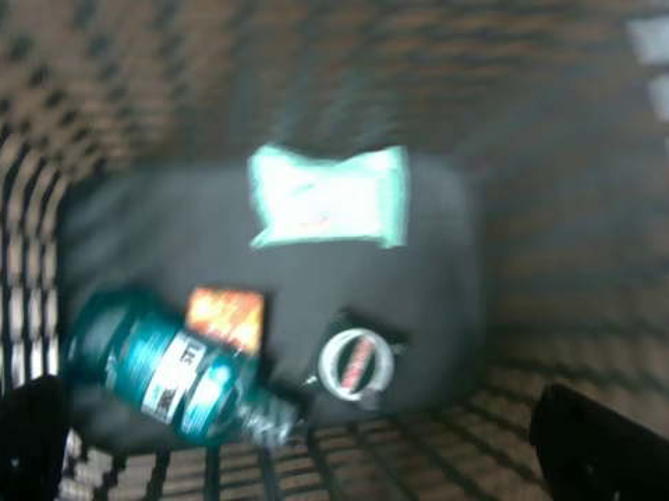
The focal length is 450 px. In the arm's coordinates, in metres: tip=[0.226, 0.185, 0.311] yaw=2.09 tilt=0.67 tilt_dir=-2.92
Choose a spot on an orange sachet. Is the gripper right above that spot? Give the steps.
Orange sachet: at (227, 319)
Going straight down, the gripper lands at: (234, 354)
Gap right in the image ~ -0.006 m
Gap up in the image ~ 0.026 m
Image right, in the arm's axes = (cos(yaw), sin(yaw)) = (cos(2.09), sin(2.09)) = (-0.496, 0.868)
Image up, in the arm's axes = (-sin(yaw), cos(yaw)) = (-0.868, -0.496)
Move = gap right * image right + gap up * image up = -0.006 * (-0.496, 0.868) + 0.026 * (-0.868, -0.496) = (-0.020, -0.018) m
Goal = tip + move = (0.226, 0.185) + (-0.020, -0.018) = (0.206, 0.167) m
Length of the move = sqrt((-0.020)**2 + (-0.018)**2) = 0.027 m
Lined up (within 0.02 m)? 0.027 >= 0.02, so no
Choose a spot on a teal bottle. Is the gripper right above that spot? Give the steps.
Teal bottle: at (162, 368)
Going straight down, the gripper lands at: (234, 354)
Gap right in the image ~ -0.050 m
Gap up in the image ~ -0.008 m
Image right, in the arm's axes = (cos(yaw), sin(yaw)) = (cos(2.09), sin(2.09)) = (-0.496, 0.868)
Image up, in the arm's axes = (-sin(yaw), cos(yaw)) = (-0.868, -0.496)
Move = gap right * image right + gap up * image up = -0.050 * (-0.496, 0.868) + (-0.008) * (-0.868, -0.496) = (0.032, -0.039) m
Goal = tip + move = (0.226, 0.185) + (0.032, -0.039) = (0.258, 0.146) m
Length of the move = sqrt(0.032**2 + (-0.039)**2) = 0.050 m
Lined up (within 0.02 m)? 0.050 >= 0.02, so no
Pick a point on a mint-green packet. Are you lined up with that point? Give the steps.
Mint-green packet: at (329, 196)
Going straight down, the gripper lands at: (234, 354)
Gap right in the image ~ 0.076 m
Gap up in the image ~ 0.131 m
Image right, in the arm's axes = (cos(yaw), sin(yaw)) = (cos(2.09), sin(2.09)) = (-0.496, 0.868)
Image up, in the arm's axes = (-sin(yaw), cos(yaw)) = (-0.868, -0.496)
Move = gap right * image right + gap up * image up = 0.076 * (-0.496, 0.868) + 0.131 * (-0.868, -0.496) = (-0.151, 0.001) m
Goal = tip + move = (0.226, 0.185) + (-0.151, 0.001) = (0.075, 0.186) m
Length of the move = sqrt((-0.151)**2 + 0.001**2) = 0.151 m
Lined up (within 0.02 m)? 0.151 >= 0.02, so no
